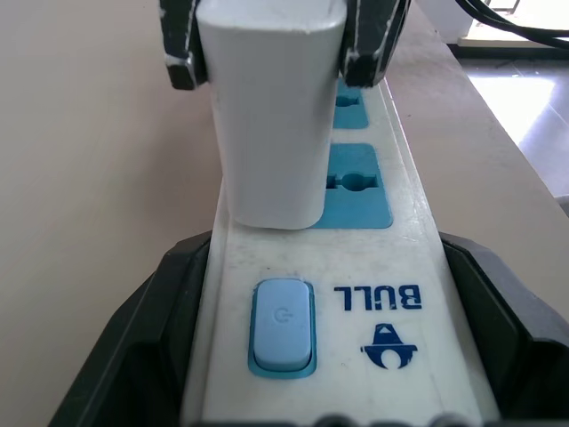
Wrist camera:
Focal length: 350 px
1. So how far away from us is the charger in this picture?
67 millimetres
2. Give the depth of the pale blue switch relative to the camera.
73 millimetres
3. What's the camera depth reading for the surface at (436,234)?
91 millimetres
